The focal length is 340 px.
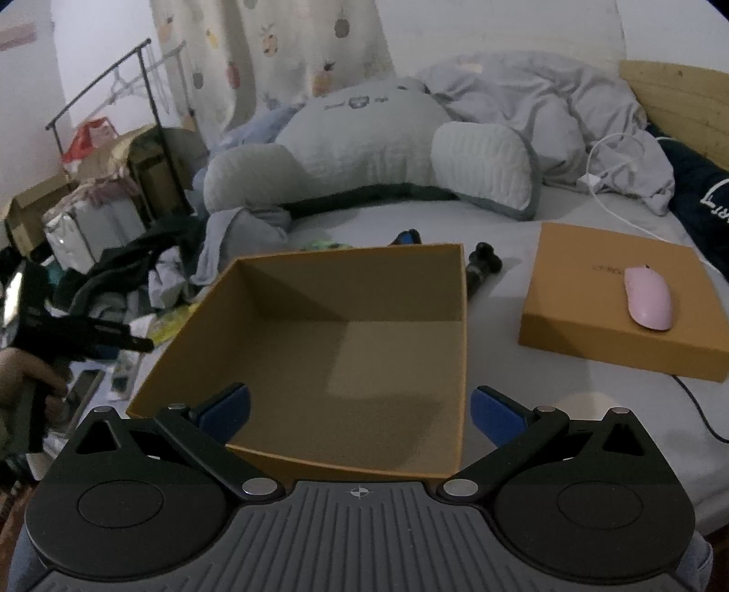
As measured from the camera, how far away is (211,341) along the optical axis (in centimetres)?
37.9

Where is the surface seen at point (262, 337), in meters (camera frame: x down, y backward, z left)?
(0.044, -0.466, 0.139)

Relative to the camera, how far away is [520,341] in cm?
36.7

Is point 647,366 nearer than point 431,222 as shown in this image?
Yes

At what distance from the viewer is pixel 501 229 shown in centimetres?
59.9

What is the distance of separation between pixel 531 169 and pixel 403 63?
0.926 meters

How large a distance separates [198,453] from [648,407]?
0.391 metres

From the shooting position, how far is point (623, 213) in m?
0.573

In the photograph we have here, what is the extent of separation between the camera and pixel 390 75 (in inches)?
46.18

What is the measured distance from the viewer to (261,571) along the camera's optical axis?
3.6 centimetres

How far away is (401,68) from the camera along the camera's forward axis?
3.751 feet

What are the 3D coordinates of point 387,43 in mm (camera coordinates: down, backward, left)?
(-1061, -1084, -102)

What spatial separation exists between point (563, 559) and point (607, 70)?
1.667m

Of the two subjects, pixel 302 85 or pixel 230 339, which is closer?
pixel 230 339

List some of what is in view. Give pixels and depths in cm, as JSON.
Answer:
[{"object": "pink mouse", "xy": [649, 298], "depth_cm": 27.5}, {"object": "flat orange box lid", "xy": [592, 296], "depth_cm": 33.5}, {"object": "big pillow", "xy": [365, 150], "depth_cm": 69.8}]

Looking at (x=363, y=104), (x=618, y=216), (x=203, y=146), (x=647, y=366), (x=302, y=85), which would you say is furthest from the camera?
(x=203, y=146)

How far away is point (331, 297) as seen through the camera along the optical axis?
43.7cm

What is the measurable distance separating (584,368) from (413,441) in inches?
8.16
